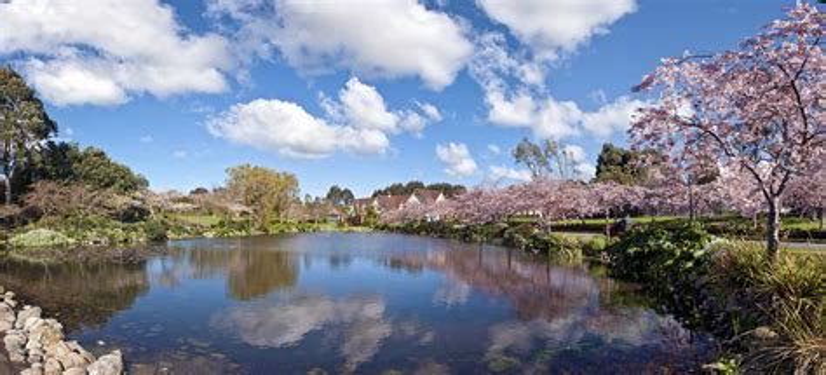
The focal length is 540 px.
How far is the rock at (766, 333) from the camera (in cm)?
757.8
